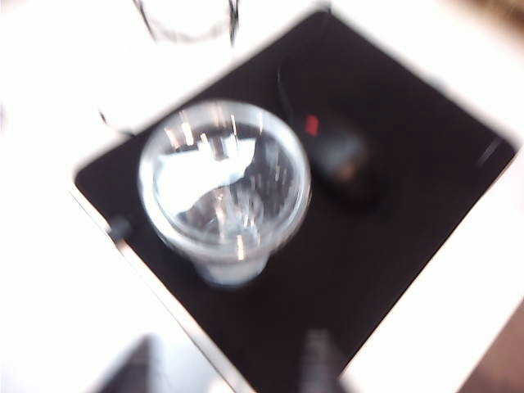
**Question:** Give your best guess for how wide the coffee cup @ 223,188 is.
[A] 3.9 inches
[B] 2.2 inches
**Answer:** A

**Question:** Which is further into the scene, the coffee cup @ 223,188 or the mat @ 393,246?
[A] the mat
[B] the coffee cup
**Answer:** A

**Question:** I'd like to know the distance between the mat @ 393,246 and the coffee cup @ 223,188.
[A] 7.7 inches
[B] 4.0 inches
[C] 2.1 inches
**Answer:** A

